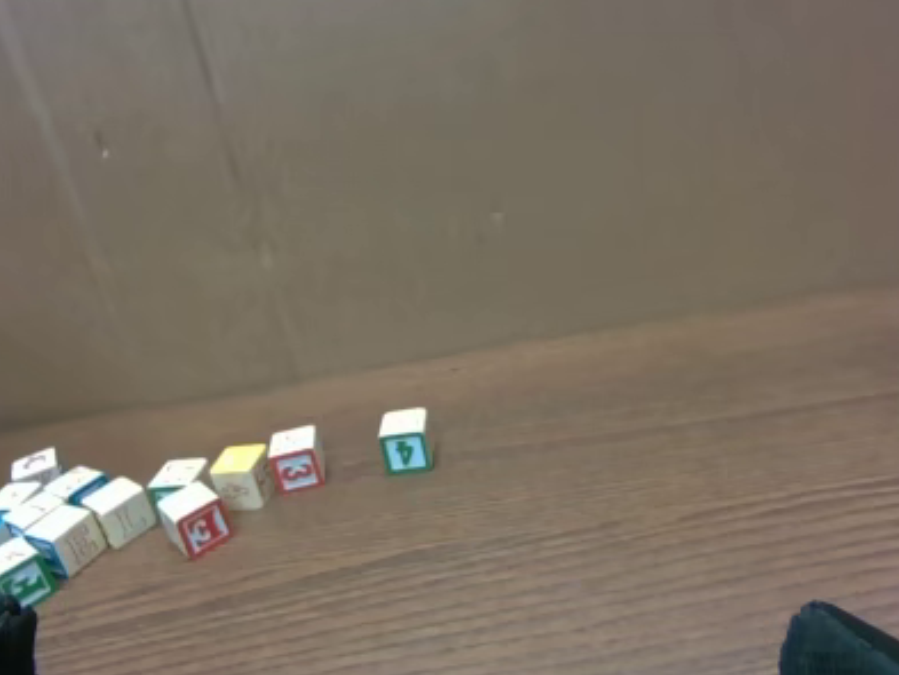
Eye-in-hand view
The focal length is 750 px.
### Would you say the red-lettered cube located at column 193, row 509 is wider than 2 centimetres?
Yes

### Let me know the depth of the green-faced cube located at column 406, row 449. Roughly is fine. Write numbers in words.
Forty-eight centimetres

